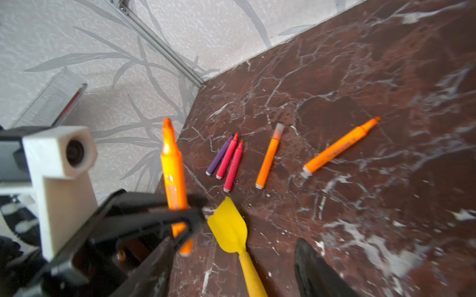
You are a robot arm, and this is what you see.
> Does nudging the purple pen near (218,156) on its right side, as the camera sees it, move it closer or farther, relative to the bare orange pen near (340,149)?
farther
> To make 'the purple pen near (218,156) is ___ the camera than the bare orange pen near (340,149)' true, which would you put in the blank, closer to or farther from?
farther from
